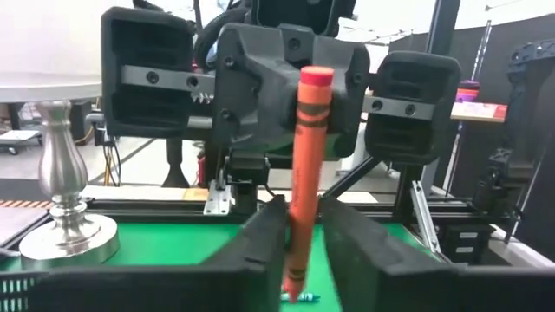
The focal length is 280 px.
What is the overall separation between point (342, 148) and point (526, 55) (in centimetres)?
66.8

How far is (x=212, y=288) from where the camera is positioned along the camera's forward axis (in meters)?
0.04

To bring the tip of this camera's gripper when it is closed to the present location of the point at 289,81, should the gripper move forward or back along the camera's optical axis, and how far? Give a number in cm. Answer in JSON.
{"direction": "back", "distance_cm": 2.0}

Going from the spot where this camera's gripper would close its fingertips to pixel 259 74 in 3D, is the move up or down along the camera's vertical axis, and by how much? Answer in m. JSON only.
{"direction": "up", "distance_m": 0.053}

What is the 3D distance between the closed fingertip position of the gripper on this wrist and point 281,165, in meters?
0.75

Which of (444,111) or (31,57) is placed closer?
(444,111)

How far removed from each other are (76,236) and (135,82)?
414mm

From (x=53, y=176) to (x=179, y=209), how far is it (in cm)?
25.0

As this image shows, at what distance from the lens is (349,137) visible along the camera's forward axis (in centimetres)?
14.5

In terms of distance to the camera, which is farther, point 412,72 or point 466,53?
point 466,53

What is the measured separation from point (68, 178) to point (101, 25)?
0.37 m

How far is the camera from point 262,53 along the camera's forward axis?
126mm

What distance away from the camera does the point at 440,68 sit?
156 mm

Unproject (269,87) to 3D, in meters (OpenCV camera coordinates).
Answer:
(-0.004, -0.027, 0.104)

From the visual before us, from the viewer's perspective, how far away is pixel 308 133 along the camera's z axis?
80mm

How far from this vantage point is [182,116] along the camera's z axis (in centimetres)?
15.6

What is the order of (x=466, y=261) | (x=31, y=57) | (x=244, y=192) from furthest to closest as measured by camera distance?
(x=466, y=261), (x=244, y=192), (x=31, y=57)

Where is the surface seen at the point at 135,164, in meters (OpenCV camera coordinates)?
(-1.643, 0.064, 3.185)

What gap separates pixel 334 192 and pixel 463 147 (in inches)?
102.80

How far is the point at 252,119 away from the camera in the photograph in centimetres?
13.3

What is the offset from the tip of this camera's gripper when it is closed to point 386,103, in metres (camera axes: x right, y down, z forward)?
(0.050, -0.050, 0.049)

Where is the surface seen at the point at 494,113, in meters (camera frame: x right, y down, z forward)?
(1.319, -0.274, 1.707)

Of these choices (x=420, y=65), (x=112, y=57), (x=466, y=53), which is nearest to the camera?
(x=112, y=57)

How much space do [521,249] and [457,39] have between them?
2739mm

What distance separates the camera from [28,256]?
395 mm

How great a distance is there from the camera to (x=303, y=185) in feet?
0.28

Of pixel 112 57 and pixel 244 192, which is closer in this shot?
pixel 112 57
